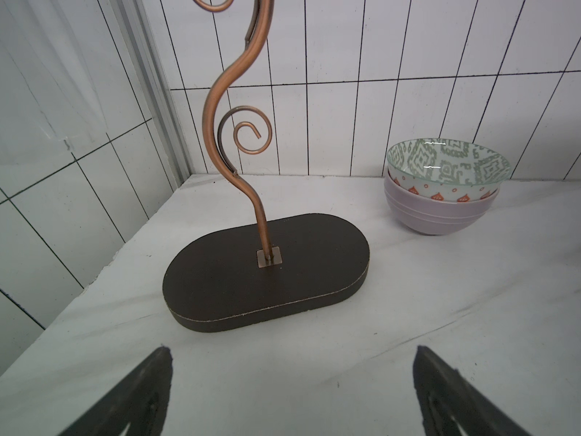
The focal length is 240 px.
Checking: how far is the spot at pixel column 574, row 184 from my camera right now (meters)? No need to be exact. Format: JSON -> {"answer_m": 0.35}
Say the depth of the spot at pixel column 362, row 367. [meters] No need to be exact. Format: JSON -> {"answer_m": 0.19}
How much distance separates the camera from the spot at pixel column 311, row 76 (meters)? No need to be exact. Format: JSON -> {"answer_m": 0.38}
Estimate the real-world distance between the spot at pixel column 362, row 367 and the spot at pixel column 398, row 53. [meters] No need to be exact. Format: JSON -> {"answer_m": 0.37}
